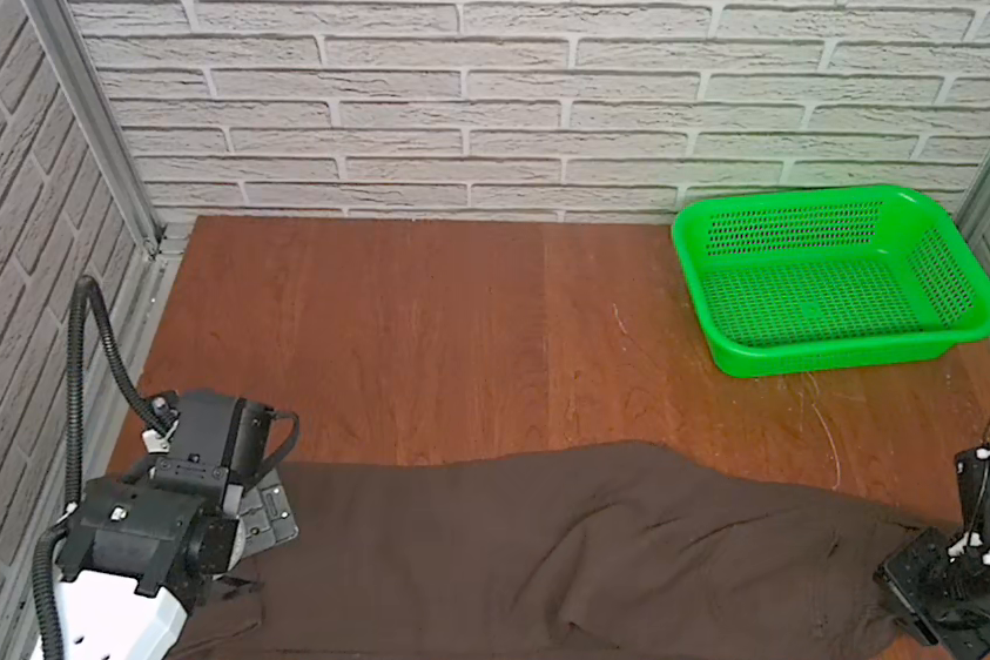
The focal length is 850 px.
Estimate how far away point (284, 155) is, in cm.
118.1
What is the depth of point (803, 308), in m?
1.16
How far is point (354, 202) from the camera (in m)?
1.25
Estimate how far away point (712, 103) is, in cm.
111.8
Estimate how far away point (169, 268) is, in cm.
122.9
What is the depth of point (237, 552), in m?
0.58
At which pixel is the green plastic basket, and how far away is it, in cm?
(821, 277), 119.9 cm
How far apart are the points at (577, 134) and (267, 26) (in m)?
0.42
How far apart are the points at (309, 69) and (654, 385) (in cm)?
59.6
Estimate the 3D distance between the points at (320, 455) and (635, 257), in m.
0.52
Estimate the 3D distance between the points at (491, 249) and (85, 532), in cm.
82.1
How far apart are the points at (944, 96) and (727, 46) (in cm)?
31.2
